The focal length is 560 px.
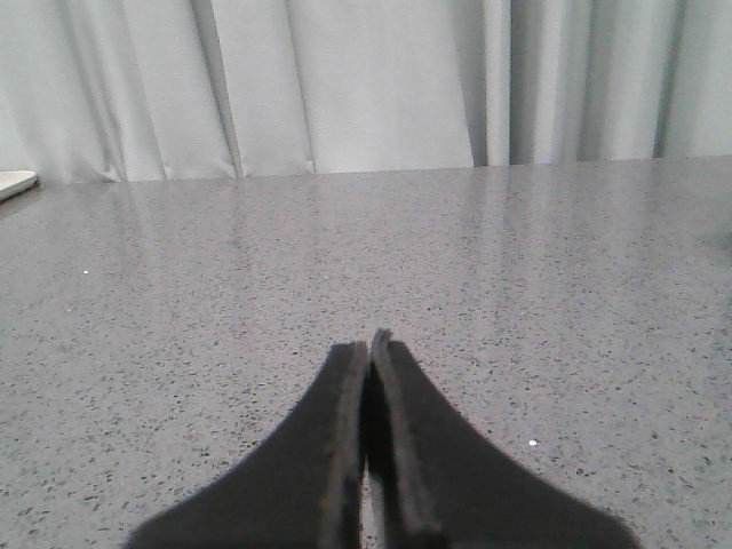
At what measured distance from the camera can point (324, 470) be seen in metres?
0.07

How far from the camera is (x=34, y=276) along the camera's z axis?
0.43 metres

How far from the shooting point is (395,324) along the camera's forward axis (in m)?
0.33

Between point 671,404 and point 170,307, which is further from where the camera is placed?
point 170,307

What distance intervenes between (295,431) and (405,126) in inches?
24.24

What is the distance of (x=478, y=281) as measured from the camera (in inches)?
14.89

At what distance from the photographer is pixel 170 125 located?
66.8cm

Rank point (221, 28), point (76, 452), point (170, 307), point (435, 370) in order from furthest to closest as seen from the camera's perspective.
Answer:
1. point (221, 28)
2. point (170, 307)
3. point (435, 370)
4. point (76, 452)

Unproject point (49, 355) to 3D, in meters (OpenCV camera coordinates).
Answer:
(-0.178, 0.060, 0.318)

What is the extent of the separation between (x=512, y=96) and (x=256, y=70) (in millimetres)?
310

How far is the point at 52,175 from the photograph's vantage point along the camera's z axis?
0.70m

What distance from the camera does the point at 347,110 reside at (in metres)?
0.68

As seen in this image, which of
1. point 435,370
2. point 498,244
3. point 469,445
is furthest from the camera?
point 498,244

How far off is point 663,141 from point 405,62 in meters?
0.35

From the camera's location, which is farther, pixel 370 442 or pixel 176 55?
pixel 176 55

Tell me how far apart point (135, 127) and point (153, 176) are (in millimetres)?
61

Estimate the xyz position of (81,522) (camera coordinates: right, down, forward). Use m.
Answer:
(-0.104, 0.100, 0.206)

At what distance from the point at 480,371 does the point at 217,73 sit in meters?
0.51

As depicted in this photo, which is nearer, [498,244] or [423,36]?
[498,244]

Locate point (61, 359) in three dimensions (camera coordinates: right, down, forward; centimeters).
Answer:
(-16.9, 6.1, 31.3)

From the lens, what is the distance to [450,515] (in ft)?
0.20

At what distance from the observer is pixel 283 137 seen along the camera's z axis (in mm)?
672

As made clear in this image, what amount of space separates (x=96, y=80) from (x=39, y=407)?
50.6 cm
